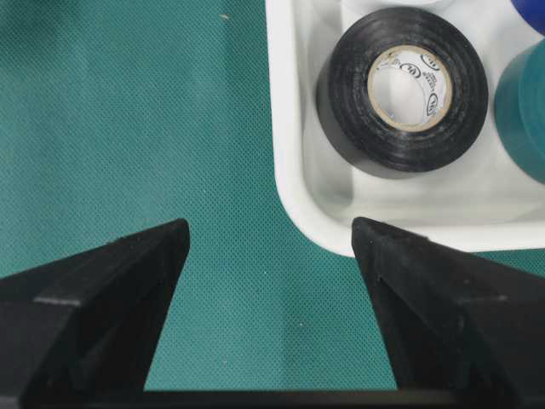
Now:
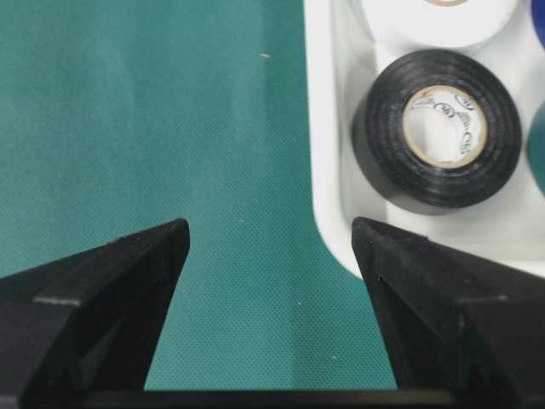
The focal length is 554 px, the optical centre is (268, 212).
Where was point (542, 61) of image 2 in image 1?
[512, 19]
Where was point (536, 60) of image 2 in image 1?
[506, 17]
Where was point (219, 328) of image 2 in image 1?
[185, 300]
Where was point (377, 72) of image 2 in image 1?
[342, 30]
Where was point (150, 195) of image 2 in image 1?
[108, 167]
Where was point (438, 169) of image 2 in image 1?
[404, 132]
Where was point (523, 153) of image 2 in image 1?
[489, 113]
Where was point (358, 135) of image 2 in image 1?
[322, 99]
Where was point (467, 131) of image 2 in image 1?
[432, 92]
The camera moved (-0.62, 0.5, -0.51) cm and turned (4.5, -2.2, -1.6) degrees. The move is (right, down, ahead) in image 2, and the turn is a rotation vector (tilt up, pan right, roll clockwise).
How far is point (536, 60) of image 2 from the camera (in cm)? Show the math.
In image 1: (506, 17)
Lens distortion: small
With the camera's turn undone = (506, 17) rotated by (-4.5, 2.2, 1.6) degrees = (530, 69)
Shift in y = 69 - 60 = 9 px, too small to triangulate
Depth ≈ 26.8 cm
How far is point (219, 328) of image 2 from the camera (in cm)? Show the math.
In image 1: (185, 300)
Lens distortion: small
With the camera's turn undone = (185, 300) rotated by (-4.5, 2.2, 1.6) degrees = (202, 343)
Shift in x = 202 - 219 = -17 px
Pixels from centre = 202 - 268 = -66 px
Depth = (focal length · move right - pixels from centre · move ahead) / shift = (554 · (-0.62) - (-66) · (-0.51)) / (-17) = (-343.48 - 33.66) / (-17) = -377.14 / (-17) = 22.2 cm
